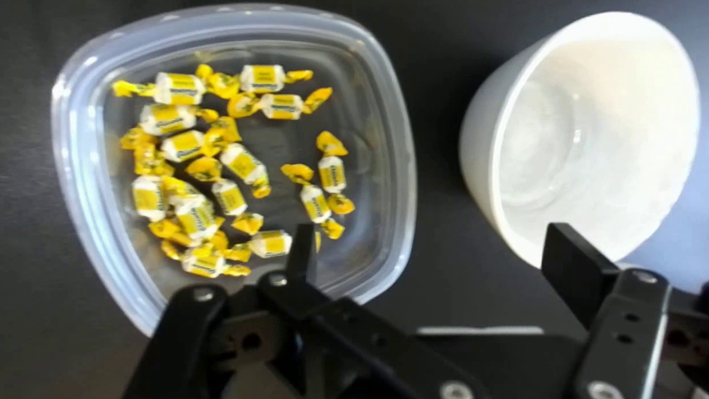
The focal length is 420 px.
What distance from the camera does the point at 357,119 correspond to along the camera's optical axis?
0.881 ft

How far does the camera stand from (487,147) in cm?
23.9

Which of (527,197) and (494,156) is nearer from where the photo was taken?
(494,156)

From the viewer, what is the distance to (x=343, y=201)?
277 mm

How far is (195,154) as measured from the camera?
239 millimetres

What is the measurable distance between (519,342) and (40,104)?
253mm

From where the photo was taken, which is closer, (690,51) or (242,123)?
(242,123)

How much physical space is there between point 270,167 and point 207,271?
3.00 inches

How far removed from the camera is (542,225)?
1.028ft

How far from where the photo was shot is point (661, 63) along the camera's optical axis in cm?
26.7

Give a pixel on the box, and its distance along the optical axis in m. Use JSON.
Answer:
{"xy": [405, 167], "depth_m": 0.263}

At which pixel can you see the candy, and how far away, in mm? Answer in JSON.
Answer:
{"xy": [195, 214], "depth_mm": 238}

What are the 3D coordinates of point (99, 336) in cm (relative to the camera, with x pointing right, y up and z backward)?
(-15.9, -8.6, -26.2)

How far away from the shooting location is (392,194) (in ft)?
0.888

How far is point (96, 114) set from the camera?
0.652 ft

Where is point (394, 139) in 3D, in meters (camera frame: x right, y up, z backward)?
(0.025, 0.036, -0.257)

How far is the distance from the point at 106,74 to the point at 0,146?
3.35 inches

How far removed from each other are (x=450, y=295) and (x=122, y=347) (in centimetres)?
24.0

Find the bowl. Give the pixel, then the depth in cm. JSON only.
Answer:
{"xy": [604, 144], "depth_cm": 31.9}

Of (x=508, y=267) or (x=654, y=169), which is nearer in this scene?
(x=654, y=169)
